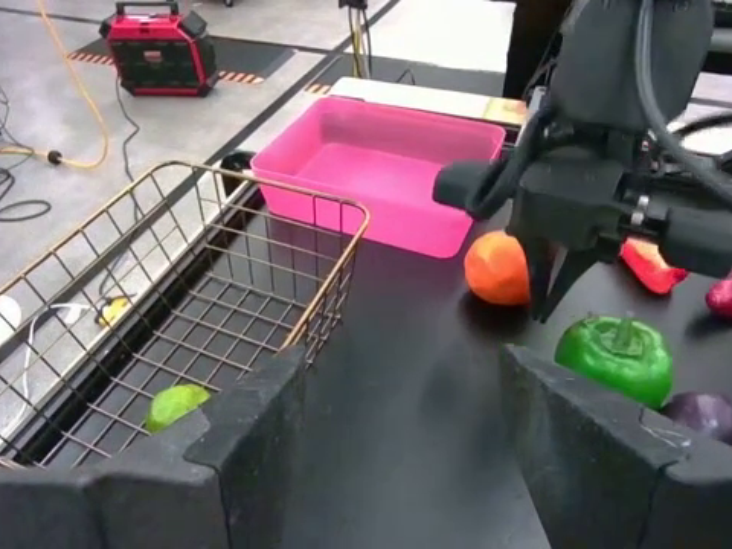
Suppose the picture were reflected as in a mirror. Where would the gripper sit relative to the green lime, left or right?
Left
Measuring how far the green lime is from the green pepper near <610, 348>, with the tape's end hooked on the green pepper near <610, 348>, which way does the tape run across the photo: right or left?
Left
